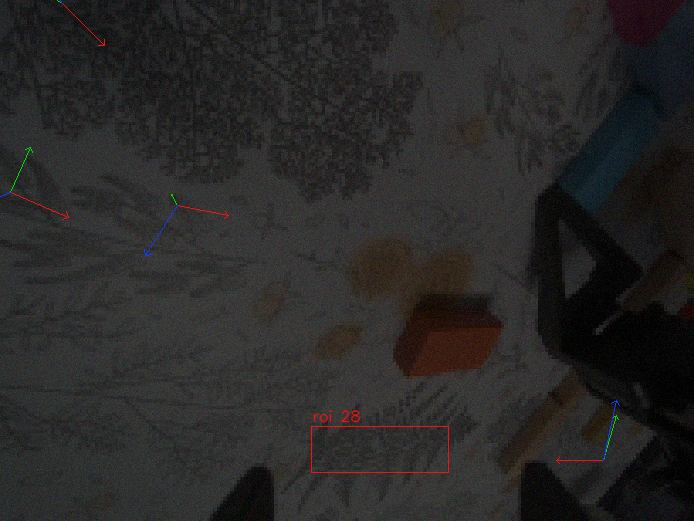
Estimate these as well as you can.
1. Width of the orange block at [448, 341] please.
Somewhere near 33 millimetres.
